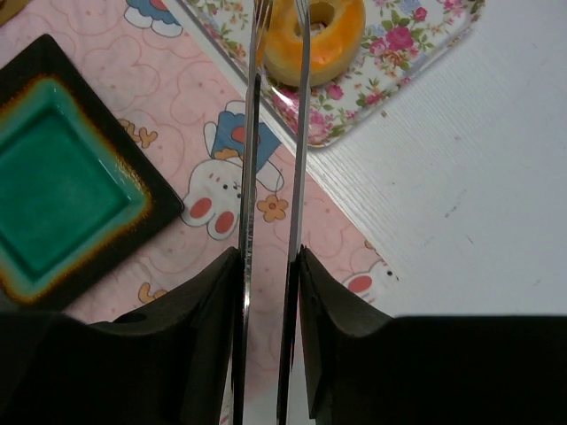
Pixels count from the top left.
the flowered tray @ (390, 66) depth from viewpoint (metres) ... 0.325
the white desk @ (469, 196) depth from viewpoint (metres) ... 0.327
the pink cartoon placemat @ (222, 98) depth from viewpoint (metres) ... 0.329
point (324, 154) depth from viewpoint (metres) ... 0.328
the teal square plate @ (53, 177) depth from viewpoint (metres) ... 0.324
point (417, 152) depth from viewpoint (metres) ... 0.328
